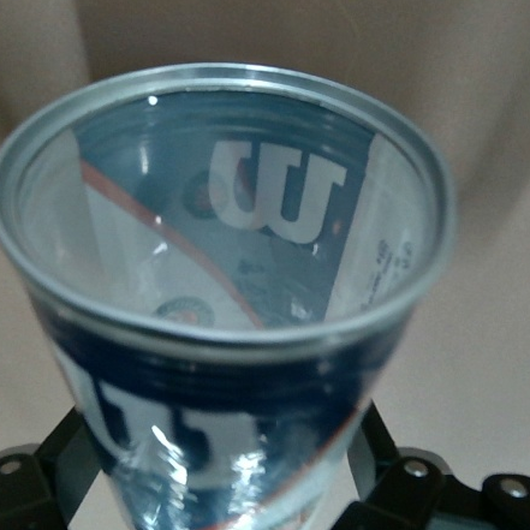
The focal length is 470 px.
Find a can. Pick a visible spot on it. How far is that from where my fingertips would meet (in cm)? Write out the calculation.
Where the fingertips would meet: at (226, 425), depth ≈ 16.4 cm
Can: at (224, 232), depth ≈ 13.2 cm
Ahead = object depth - fingertip depth = 13.2 - 16.4 = -3.2 cm
Right of the fingertips ≈ 0.1 cm
Down from the fingertips ≈ -6.7 cm
Straight-line distance = √(ahead² + right² + down²) = √((-3.2)² + 0.1² + (-6.7)²) = 7.4 cm
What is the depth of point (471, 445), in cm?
23.6
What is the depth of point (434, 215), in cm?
12.9
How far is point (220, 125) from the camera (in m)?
0.111
